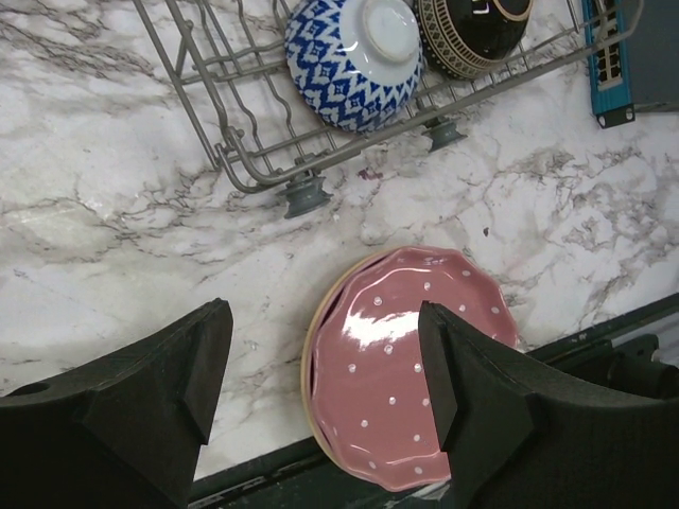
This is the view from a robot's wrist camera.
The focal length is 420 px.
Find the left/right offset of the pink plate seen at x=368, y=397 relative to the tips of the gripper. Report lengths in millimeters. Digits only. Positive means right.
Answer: 27
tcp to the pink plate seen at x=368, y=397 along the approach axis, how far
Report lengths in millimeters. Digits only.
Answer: 48
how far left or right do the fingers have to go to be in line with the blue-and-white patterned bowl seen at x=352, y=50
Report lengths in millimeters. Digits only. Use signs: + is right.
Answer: 14
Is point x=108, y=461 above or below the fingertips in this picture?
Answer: below
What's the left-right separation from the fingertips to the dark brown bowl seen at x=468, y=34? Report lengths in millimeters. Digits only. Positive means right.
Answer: 112
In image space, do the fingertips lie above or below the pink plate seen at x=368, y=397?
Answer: above
